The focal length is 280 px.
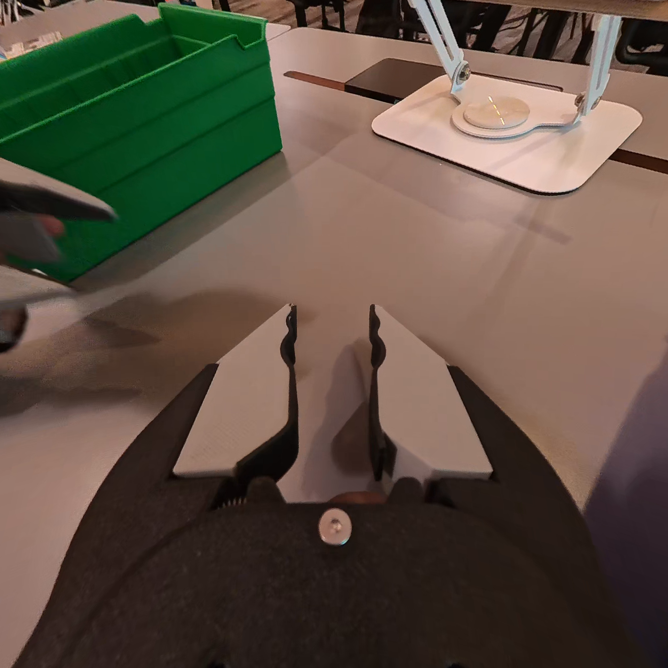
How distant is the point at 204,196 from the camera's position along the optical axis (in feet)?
0.970

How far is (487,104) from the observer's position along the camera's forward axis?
30.0cm

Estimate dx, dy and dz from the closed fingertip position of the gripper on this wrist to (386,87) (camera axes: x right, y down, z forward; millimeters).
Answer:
(71, -319, 226)

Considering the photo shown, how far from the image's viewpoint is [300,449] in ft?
0.525

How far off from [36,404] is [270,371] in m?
0.219

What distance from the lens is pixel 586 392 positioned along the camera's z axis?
15.6 cm

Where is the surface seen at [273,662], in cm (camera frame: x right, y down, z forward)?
(-0.8, 4.3, 3.6)

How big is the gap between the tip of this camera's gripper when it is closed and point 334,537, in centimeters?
11.3

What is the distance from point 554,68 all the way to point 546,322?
0.384 m

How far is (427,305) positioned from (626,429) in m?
0.122

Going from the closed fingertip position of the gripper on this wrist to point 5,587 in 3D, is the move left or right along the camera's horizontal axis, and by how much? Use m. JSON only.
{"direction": "left", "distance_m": 0.168}

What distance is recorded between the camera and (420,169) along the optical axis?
0.277 meters

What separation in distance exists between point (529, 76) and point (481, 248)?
0.998ft

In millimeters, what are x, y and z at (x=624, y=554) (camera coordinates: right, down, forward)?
(126, 96, 122)

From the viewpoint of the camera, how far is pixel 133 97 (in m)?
0.208

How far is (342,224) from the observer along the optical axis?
0.825 ft

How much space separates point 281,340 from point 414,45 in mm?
579

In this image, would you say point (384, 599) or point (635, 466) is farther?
point (635, 466)

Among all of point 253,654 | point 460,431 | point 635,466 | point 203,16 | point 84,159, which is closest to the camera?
point 253,654

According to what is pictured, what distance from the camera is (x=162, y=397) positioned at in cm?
18.7

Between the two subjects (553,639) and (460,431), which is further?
(460,431)

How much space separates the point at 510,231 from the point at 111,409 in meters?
0.320

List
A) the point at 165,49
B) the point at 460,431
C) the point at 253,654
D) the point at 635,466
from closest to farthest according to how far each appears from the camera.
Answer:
the point at 253,654
the point at 460,431
the point at 635,466
the point at 165,49

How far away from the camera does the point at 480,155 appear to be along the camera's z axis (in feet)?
0.887

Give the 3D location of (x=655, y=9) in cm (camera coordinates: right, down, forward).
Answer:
(15.6, -15.7, 13.6)

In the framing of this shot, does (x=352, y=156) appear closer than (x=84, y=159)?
No

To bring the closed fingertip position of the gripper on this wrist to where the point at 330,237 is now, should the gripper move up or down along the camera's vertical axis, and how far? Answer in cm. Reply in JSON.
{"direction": "up", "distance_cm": 7.0}
